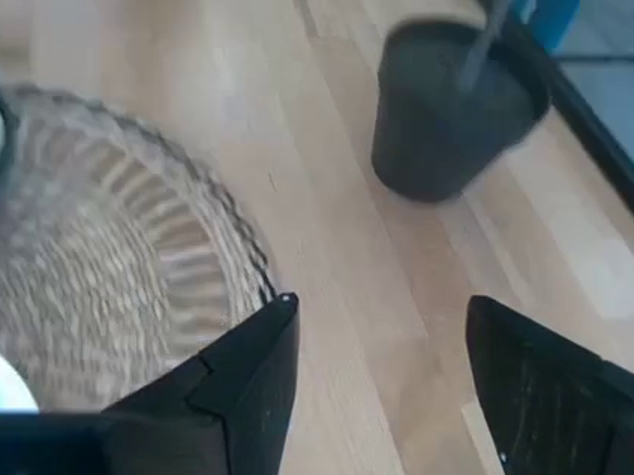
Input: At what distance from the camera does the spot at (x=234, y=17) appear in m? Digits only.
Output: 0.49
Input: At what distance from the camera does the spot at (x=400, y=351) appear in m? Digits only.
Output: 0.31
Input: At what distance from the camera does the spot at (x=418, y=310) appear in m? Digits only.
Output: 0.33
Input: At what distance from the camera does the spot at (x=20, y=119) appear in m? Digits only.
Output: 0.35
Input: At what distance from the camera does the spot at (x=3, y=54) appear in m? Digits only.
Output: 0.40
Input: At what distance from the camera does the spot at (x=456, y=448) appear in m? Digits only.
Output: 0.28
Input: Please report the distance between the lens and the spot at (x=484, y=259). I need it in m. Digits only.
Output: 0.37
